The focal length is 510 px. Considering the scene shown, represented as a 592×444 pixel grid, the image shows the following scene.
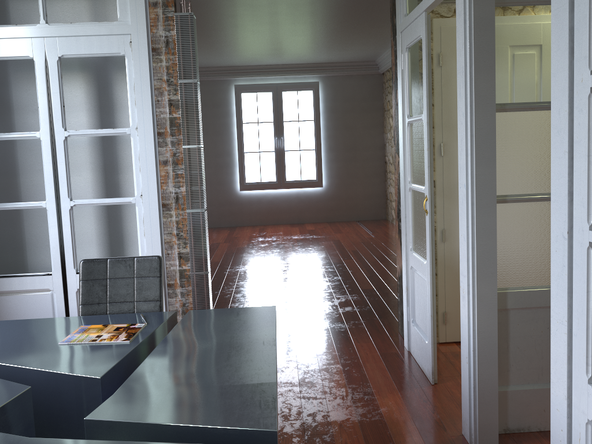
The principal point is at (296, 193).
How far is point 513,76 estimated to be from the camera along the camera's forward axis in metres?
2.39

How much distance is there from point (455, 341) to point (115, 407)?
107 inches

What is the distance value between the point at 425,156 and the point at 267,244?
16.8 ft

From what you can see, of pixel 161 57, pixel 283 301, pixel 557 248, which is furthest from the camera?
pixel 283 301

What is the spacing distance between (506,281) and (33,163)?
10.0 ft

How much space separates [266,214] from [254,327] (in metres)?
7.57

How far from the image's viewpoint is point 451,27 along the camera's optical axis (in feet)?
11.4

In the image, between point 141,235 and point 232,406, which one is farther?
point 141,235

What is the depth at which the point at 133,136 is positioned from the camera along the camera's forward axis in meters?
3.17

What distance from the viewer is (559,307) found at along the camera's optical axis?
5.25 ft

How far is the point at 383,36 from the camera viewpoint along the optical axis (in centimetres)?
737

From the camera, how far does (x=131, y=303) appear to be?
2.65 m

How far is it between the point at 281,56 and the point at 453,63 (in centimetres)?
548

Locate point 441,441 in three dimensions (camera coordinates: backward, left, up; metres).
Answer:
(-2.48, -0.71, -1.21)

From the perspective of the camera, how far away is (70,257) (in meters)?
3.21

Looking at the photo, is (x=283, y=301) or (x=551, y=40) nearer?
(x=551, y=40)

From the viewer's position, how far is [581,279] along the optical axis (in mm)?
1496

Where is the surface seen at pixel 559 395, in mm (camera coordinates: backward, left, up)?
(-1625, -836, -640)

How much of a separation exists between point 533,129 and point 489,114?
292mm

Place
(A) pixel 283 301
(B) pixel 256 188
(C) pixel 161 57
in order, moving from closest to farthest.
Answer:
(C) pixel 161 57 < (A) pixel 283 301 < (B) pixel 256 188

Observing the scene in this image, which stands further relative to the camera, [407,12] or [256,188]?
[256,188]

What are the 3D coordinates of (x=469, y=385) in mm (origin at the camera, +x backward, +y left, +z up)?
(-2425, -823, -909)

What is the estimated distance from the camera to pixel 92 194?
3538 mm
